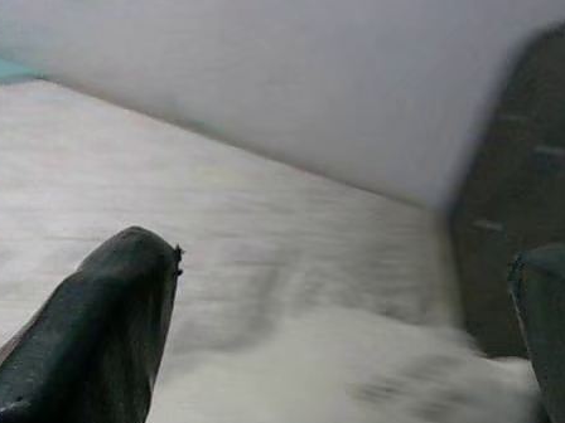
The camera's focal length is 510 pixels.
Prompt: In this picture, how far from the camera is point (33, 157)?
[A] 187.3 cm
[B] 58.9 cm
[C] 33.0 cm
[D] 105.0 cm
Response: D

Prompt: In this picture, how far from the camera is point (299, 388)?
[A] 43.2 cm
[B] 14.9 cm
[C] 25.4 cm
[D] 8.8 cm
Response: A

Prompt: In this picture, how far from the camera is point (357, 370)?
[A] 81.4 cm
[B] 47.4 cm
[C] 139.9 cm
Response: B

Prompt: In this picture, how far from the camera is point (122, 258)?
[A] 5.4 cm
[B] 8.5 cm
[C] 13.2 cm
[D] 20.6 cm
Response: B

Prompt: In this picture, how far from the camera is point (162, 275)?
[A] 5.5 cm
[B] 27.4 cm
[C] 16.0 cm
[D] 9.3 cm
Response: D

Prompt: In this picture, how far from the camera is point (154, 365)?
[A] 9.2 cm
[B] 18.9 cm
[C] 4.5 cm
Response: A

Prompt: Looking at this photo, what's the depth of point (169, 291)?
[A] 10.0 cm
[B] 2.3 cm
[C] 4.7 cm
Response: A

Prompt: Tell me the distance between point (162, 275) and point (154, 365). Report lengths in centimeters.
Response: 1.6 cm

